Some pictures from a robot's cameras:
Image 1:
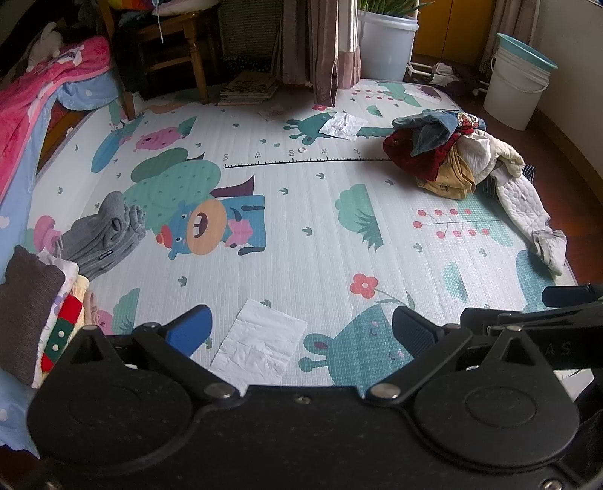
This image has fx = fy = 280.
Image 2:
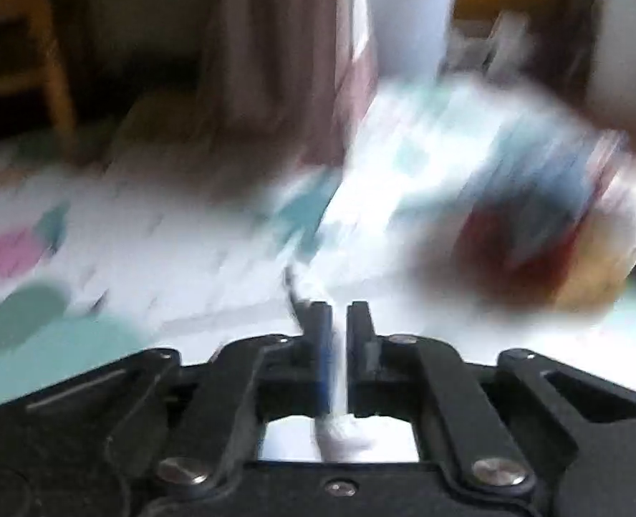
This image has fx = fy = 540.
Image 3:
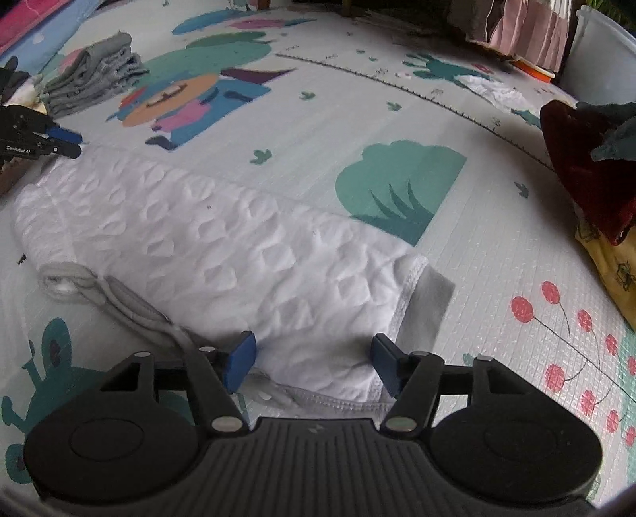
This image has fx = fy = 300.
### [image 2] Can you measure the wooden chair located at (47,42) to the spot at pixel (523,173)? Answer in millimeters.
873

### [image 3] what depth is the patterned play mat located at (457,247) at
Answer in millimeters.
221

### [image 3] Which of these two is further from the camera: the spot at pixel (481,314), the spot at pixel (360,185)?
spot at pixel (360,185)

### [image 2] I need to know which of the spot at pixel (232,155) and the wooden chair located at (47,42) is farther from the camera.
spot at pixel (232,155)

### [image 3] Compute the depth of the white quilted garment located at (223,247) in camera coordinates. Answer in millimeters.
191

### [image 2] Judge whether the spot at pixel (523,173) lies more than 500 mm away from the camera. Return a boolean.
true

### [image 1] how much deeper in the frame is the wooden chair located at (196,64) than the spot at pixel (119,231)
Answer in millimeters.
354

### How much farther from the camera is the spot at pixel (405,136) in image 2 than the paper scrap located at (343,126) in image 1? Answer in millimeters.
215

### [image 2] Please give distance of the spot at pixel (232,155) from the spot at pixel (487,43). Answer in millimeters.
867

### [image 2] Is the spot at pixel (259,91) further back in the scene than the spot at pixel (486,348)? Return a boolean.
true

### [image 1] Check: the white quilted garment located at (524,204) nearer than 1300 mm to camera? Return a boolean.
true

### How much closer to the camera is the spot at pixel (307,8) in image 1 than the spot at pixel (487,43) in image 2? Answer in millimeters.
737

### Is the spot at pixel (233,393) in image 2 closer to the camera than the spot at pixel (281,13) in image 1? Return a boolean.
true

